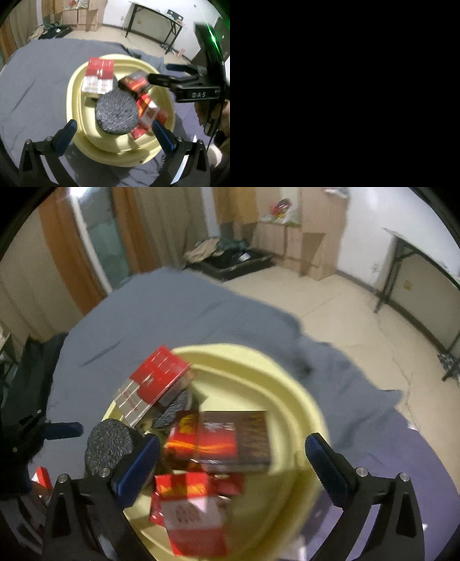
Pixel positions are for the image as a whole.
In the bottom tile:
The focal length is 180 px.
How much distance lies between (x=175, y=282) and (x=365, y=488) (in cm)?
62.7

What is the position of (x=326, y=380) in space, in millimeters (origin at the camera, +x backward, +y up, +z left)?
(-260, 2, -157)

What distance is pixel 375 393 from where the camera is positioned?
0.772 ft

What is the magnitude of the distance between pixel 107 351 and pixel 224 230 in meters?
2.16

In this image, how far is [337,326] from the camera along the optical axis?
3.182 feet

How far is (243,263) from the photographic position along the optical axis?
143.7 cm

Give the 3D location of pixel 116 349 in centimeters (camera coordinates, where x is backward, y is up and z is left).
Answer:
(-38.7, 8.2, 29.1)

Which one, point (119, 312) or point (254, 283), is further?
point (254, 283)

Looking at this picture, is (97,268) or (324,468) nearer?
(324,468)

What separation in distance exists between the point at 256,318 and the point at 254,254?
1.71m

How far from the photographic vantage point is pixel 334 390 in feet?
0.82

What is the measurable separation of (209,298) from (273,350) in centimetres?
24.7

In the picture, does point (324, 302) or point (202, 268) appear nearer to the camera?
point (324, 302)

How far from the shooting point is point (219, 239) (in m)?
1.54

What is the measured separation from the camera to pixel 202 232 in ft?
5.09

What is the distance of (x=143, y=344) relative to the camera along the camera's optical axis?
38.4 cm

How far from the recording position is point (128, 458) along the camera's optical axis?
2.88 inches

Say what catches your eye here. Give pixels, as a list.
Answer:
- dark red pack (222, 437)
